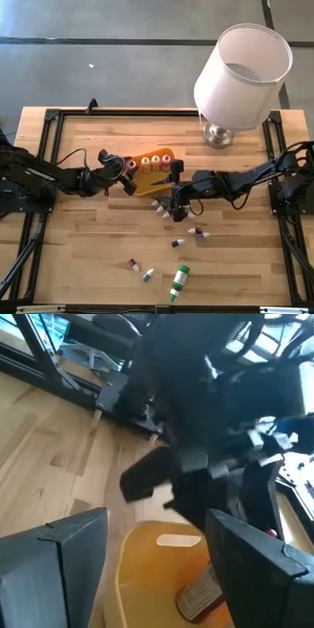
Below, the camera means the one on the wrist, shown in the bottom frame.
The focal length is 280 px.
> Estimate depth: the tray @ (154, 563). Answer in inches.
10.3 inches
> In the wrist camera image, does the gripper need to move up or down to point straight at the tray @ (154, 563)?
Down
